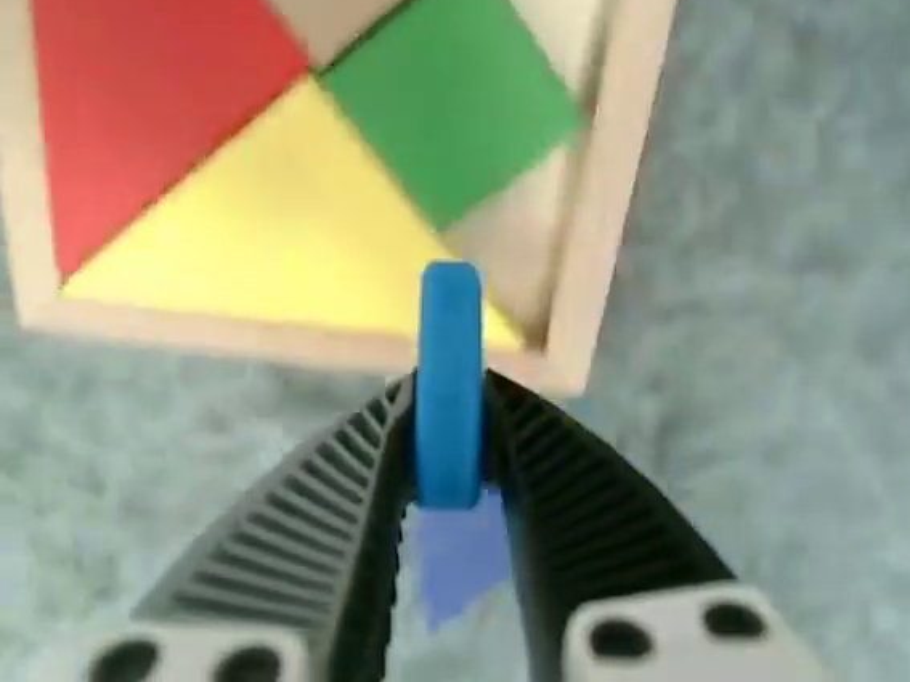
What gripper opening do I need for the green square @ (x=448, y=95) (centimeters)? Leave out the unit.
3.7
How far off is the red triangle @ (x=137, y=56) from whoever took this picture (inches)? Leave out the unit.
5.4
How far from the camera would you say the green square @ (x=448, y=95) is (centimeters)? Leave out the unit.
13.8
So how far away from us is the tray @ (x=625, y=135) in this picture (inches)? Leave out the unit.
5.6
